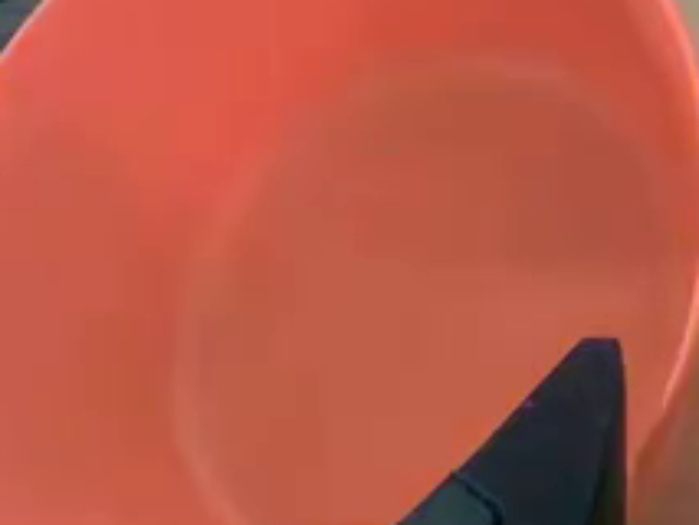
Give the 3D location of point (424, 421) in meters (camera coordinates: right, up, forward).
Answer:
(0.012, -0.025, 0.172)

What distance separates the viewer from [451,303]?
0.175 metres

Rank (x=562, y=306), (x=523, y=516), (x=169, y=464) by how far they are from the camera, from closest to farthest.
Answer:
(x=523, y=516) → (x=562, y=306) → (x=169, y=464)

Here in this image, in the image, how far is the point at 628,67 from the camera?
0.511ft

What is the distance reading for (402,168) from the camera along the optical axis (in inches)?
7.34

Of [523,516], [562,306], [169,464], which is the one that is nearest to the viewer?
[523,516]

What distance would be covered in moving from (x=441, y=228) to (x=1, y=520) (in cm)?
7.6

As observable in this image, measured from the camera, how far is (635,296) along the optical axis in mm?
158

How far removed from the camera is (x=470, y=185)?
7.01 inches

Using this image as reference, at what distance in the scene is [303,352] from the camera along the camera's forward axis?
7.39 inches

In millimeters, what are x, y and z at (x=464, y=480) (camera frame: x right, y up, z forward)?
(8, -15, 77)

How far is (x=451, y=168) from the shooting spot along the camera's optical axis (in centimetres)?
18.1

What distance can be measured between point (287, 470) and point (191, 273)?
3.9cm

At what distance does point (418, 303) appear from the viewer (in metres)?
0.178

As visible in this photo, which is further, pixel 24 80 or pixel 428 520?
pixel 24 80

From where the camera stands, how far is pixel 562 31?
6.50 inches

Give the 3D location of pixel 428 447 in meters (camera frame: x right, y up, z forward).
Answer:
(0.013, -0.029, 0.171)

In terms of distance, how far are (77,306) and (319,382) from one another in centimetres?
4.0

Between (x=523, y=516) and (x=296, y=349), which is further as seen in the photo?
(x=296, y=349)

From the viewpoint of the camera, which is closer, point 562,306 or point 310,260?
point 562,306

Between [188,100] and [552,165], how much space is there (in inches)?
2.46

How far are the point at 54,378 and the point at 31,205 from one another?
0.027 m

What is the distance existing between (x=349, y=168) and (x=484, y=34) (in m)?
0.034
